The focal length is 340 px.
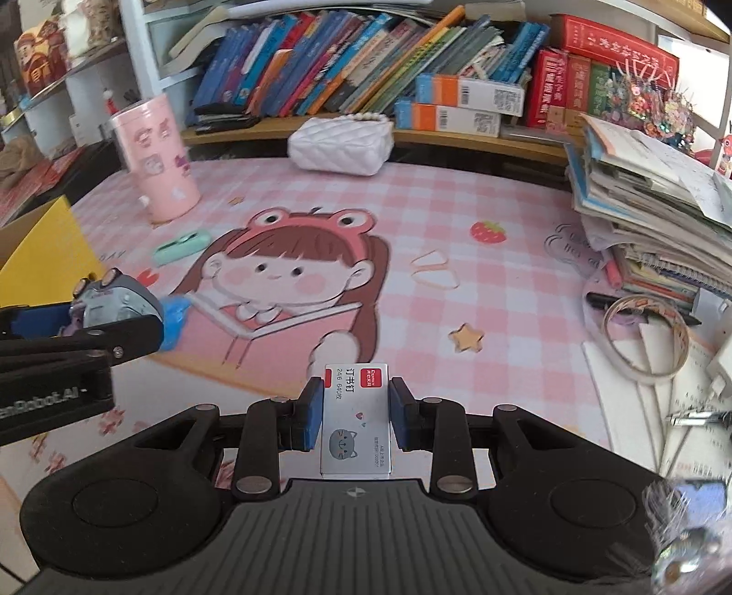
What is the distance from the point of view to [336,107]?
1.646 ft

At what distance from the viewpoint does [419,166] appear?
1.394ft

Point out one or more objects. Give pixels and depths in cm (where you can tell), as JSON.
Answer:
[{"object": "tape ring", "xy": [645, 334]}, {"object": "small white staple box", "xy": [356, 419], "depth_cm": 12.6}]

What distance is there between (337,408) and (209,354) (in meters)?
0.154

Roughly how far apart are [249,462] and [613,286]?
326 mm

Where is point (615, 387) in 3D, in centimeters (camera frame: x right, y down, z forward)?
(19.0, 6.1, 18.8)

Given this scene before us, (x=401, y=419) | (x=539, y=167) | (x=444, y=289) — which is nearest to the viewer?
(x=401, y=419)

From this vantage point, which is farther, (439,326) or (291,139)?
(291,139)

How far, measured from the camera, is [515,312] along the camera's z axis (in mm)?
248

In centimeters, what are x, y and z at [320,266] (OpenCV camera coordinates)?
(-2.9, -3.3, 30.1)

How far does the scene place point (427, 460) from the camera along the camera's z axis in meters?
0.178

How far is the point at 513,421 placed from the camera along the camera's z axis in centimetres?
7.9

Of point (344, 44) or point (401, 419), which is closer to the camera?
point (401, 419)

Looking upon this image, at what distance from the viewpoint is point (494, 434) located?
3.23 inches

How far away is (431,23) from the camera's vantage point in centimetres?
34.3

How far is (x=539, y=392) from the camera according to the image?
0.653 feet

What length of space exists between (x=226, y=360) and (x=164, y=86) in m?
0.553

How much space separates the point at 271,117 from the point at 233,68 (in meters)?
0.122
